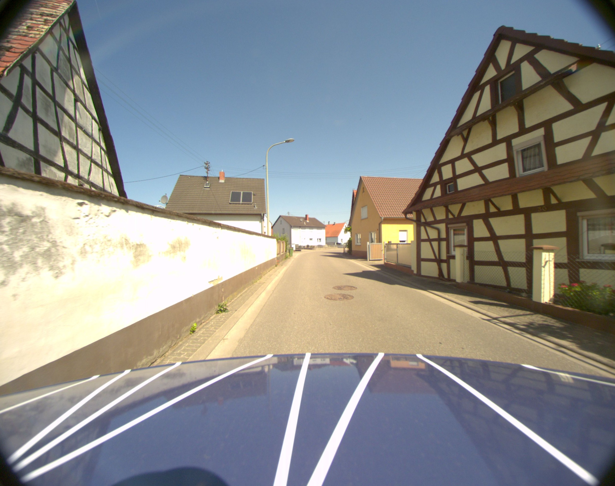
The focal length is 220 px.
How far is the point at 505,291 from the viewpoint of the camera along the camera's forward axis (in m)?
6.25

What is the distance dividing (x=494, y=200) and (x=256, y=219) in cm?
1909

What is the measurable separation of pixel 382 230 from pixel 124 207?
1724 centimetres

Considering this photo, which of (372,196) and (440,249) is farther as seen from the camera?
(372,196)

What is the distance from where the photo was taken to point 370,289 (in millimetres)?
8048

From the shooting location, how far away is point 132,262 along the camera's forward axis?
2.38 m

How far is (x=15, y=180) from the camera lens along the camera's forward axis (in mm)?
4556

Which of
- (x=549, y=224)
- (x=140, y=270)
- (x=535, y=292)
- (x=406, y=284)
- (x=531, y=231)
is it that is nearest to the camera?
(x=140, y=270)

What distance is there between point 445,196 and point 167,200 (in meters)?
22.4

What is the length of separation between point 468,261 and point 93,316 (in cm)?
909

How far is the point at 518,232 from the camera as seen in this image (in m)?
5.96

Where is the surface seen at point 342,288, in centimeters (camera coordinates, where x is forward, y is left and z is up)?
(794, -126, -159)

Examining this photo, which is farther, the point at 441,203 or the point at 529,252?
the point at 441,203

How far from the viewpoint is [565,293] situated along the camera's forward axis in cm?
513

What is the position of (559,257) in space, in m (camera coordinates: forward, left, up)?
(5.20, -6.03, -0.28)

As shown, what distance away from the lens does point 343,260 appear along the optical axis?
2216 centimetres

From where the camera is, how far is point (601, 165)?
4.53 m

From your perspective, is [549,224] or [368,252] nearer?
[549,224]

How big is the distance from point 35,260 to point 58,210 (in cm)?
39

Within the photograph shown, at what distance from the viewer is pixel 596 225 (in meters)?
4.68

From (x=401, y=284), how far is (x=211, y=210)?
18572 millimetres

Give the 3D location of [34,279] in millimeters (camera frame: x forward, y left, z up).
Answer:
(1514, 1922, -239)

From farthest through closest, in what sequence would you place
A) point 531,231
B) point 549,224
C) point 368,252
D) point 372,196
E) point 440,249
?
point 372,196 → point 368,252 → point 440,249 → point 531,231 → point 549,224
